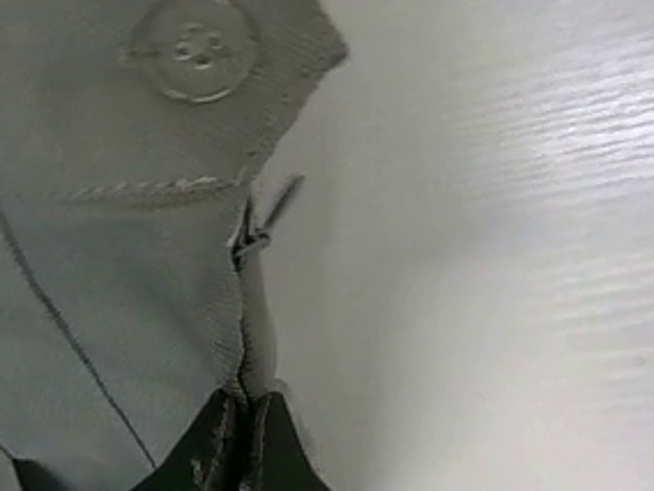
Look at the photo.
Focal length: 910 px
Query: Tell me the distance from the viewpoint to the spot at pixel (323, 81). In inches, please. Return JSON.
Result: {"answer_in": 8.1}
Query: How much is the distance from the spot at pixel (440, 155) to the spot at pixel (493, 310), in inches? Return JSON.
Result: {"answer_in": 1.9}
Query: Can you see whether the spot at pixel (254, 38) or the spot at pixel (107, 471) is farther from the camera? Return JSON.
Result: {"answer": "spot at pixel (107, 471)"}
